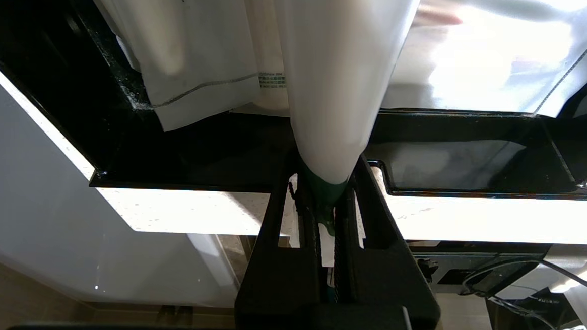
The spot at pixel 219,10 appears at a camera distance of 104 mm.
In this image, the depth of the spot at pixel 132,117 is roughly 157 mm.
Of the spot at pixel 72,277 and the spot at pixel 546,107, the one nearer the lens is the spot at pixel 546,107.
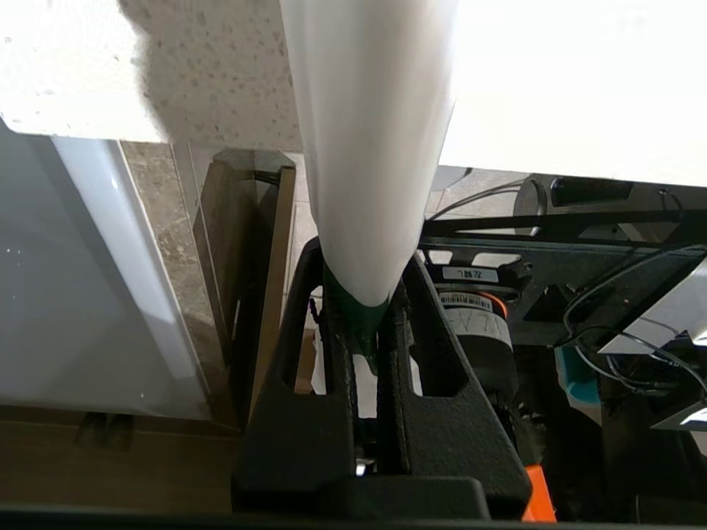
The spot at pixel 132,36 appears at a camera distance of 190 mm.
In this image, the depth of the spot at pixel 551,308 is roughly 414 mm.
Of the spot at pixel 442,262 and the spot at pixel 274,86, the one nearer the lens is the spot at pixel 274,86.
